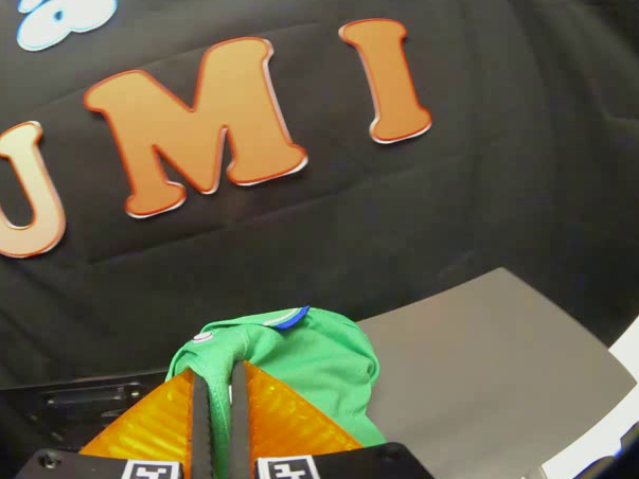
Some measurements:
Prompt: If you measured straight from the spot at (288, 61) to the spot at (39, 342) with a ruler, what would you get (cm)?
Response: 98.2 cm.

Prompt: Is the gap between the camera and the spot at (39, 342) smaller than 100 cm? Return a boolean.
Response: True

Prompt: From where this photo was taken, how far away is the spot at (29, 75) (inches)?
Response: 16.2 in.

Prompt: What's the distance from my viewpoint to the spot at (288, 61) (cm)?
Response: 57.4 cm.

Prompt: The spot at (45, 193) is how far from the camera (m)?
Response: 0.514 m.

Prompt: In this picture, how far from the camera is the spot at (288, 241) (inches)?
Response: 28.1 in.

